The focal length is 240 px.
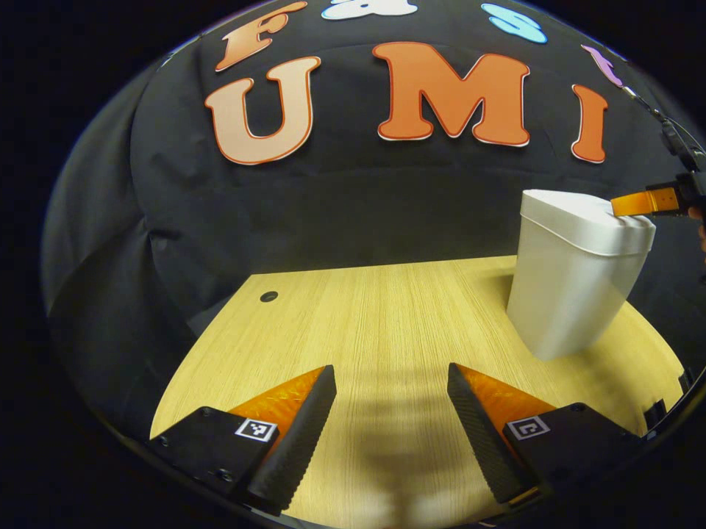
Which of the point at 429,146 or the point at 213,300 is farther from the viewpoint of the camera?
the point at 213,300

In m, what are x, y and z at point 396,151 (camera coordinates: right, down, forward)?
(0.084, -0.280, 0.454)

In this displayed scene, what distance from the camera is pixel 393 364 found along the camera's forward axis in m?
0.375

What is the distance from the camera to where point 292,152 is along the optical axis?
46.3 cm

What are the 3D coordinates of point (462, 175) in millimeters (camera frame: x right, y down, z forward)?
(247, -241, 469)

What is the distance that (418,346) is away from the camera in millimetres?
402

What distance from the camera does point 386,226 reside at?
0.567 m

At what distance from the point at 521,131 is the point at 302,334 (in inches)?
28.88

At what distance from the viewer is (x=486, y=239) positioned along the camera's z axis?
568 mm

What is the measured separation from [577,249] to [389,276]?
0.464 m

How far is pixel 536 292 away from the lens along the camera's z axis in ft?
0.982

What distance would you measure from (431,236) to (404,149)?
261 mm

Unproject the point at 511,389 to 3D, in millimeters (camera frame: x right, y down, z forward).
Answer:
(83, 79, 90)

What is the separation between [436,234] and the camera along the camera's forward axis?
0.573m

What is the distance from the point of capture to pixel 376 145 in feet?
1.468

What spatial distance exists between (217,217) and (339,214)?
1.143 feet

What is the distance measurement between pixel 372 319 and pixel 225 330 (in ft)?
1.224

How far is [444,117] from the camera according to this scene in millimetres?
382

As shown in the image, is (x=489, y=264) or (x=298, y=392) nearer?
(x=298, y=392)

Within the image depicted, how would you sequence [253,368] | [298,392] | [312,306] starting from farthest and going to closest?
[312,306], [253,368], [298,392]

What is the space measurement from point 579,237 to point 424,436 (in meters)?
0.373

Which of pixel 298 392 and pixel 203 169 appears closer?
pixel 298 392

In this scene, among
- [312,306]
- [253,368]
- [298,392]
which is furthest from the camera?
[312,306]
